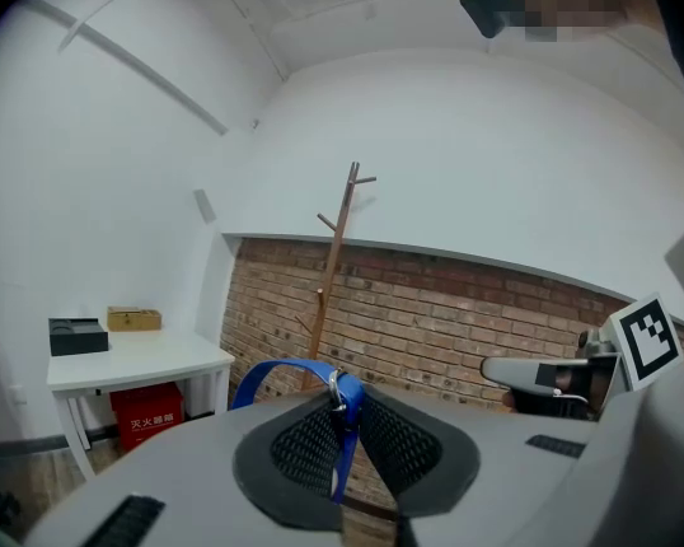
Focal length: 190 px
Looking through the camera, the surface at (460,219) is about 65.0 cm away.
